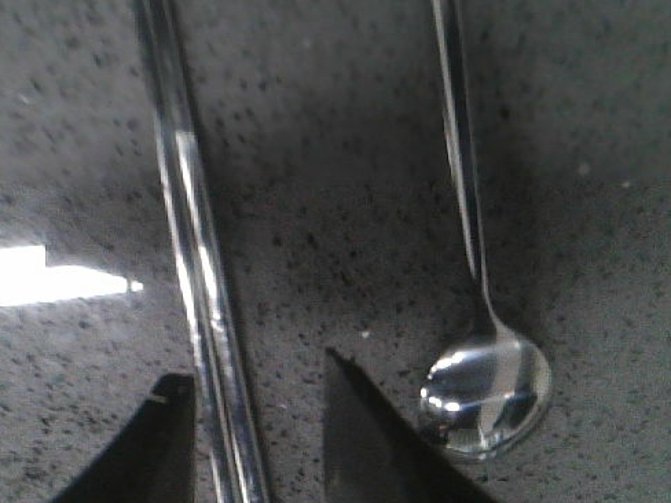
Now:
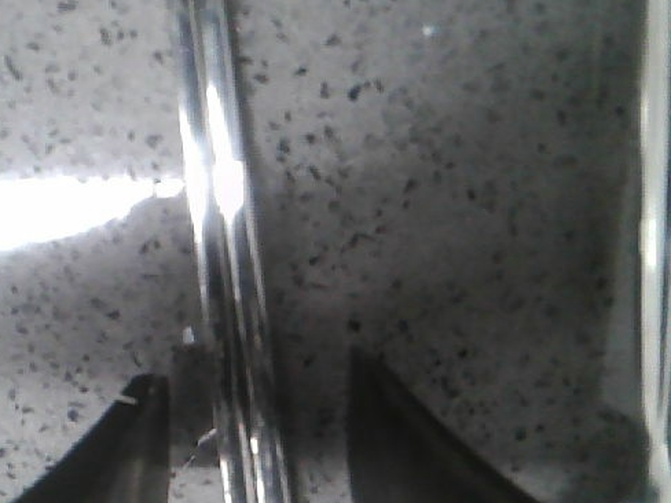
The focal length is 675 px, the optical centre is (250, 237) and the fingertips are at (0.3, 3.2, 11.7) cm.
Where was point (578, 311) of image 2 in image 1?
[424, 219]
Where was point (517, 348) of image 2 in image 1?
[388, 247]
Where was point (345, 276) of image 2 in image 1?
[268, 207]
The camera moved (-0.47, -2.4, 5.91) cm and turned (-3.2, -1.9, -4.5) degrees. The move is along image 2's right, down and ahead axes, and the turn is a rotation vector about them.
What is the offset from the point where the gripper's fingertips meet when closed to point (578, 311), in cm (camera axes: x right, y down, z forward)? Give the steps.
Match in image 1: (424, 219)
Lens distortion: small
Corrected for the turn = (424, 219) rotated by (3.2, 1.9, 4.5) degrees = (451, 196)
Disparity in x = 451 - 578 = -127 px
Pixels from centre = 451 - 250 = 201 px
Depth = (focal length * move right - pixels from centre * move ahead) / disparity = (675 * (-0.47) - 201 * 5.91) / (-127) = (-317.25 - 1187.91) / (-127) = -1505.16 / (-127) = 11.9 cm
Right of the camera = (x - centre x) * depth / focal length = (578 - 250) * 11.9 / 675 = 5.8 cm
Down from the camera = (y - centre y) * depth / focal length = (311 - 237) * 11.9 / 675 = 1.3 cm
From the fingertips = (right, down, depth) - fingertips = (5.8, 1.3, 11.9) - (0.3, 3.2, 11.7) = (5.5, -1.9, 0.2) cm
Would closing now pinch that exact spot? no
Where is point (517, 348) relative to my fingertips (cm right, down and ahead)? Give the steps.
Match in image 1: (388, 247)
Lens distortion: small
Corrected for the turn = (388, 247) rotated by (3.2, 1.9, 4.5) degrees = (412, 221)
Disparity in y = 221 - 348 = -127 px
Pixels from centre = 221 - 237 = -16 px
Depth = (focal length * move down - pixels from centre * move ahead) / disparity = (675 * (-2.4) - (-16) * 5.91) / (-127) = (-1620 - (-94.56)) / (-127) = -1525.44 / (-127) = 12.0 cm
Right of the camera = (x - centre x) * depth / focal length = (517 - 250) * 12.0 / 675 = 4.7 cm
Down from the camera = (y - centre y) * depth / focal length = (348 - 237) * 12.0 / 675 = 2.0 cm
From the fingertips = (right, down, depth) - fingertips = (4.7, 2.0, 12.0) - (0.3, 3.2, 11.7) = (4.4, -1.2, 0.3) cm
Would closing now pinch that exact spot? maybe
